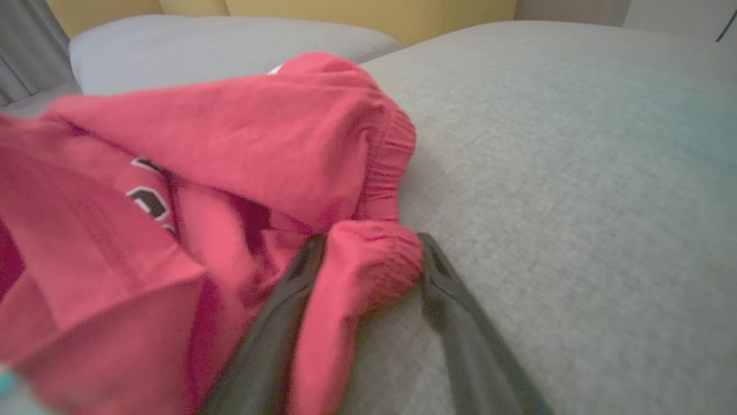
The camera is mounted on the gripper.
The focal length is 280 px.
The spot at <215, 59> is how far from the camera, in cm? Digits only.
42.8
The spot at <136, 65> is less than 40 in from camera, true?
yep
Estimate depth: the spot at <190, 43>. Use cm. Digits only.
51.4
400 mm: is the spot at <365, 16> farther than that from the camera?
yep
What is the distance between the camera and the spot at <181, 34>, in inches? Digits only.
23.8
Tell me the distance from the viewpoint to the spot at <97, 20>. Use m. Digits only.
1.663
